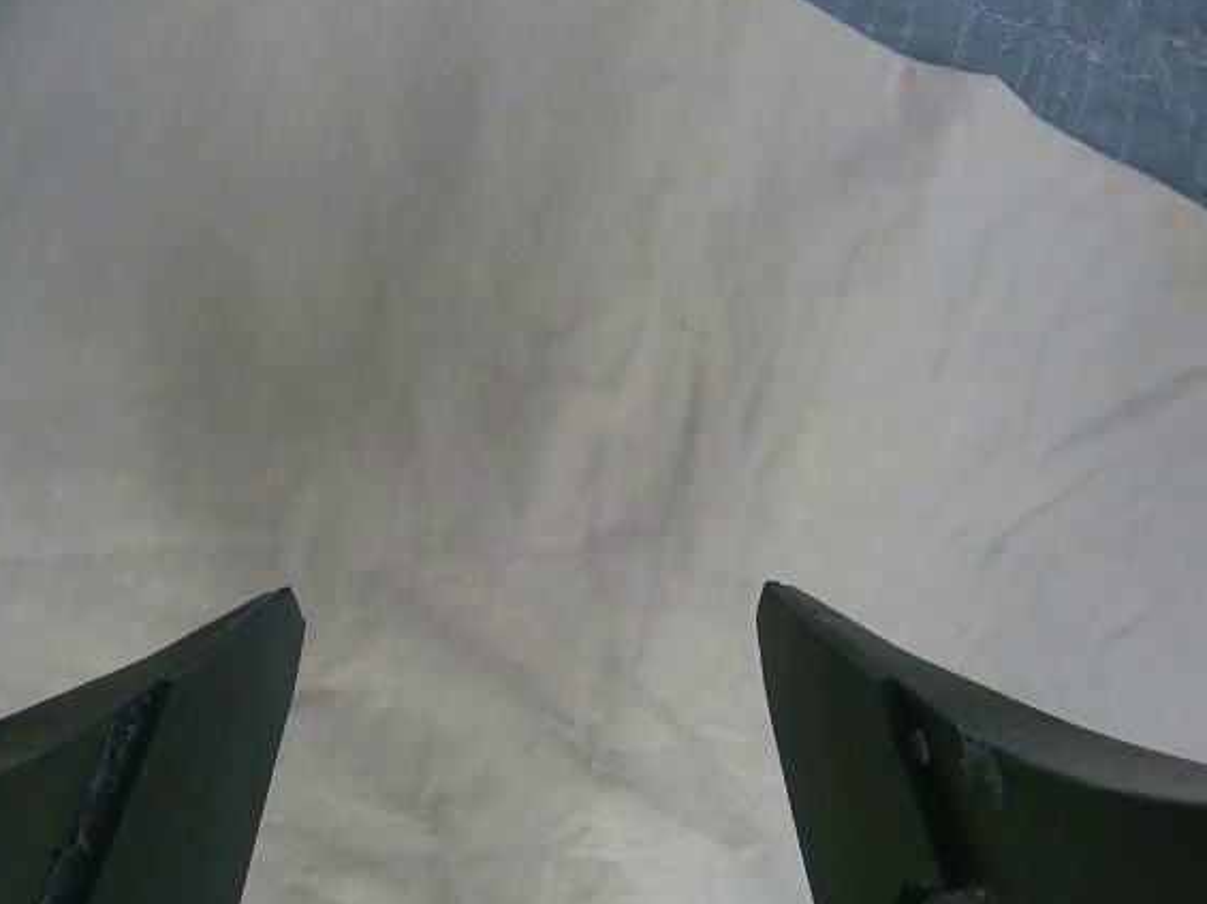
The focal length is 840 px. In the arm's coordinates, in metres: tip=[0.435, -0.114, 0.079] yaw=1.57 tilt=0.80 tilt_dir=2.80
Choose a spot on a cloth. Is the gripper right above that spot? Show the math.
Cloth: pixel (515, 321)
Going straight down, the gripper lands at: (444, 544)
Gap right in the picture ≈ 0.019 m
Gap up in the picture ≈ 0.056 m
Picture right, in the arm's axes = (cos(yaw), sin(yaw)) = (cos(1.57), sin(1.57)) = (0.001, 1.000)
Picture up, in the arm's axes = (-sin(yaw), cos(yaw)) = (-1.000, 0.001)
Move = gap right × picture right + gap up × picture up = 0.019 × (0.001, 1.000) + 0.056 × (-1.000, 0.001) = (-0.056, 0.019) m
Goal = tip + move = (0.435, -0.114) + (-0.056, 0.019) = (0.379, -0.095) m
Distance to move = √((-0.056)² + 0.019²) = 0.059 m
Lined up (within 0.02 m)? 0.059 ≥ 0.02, so no
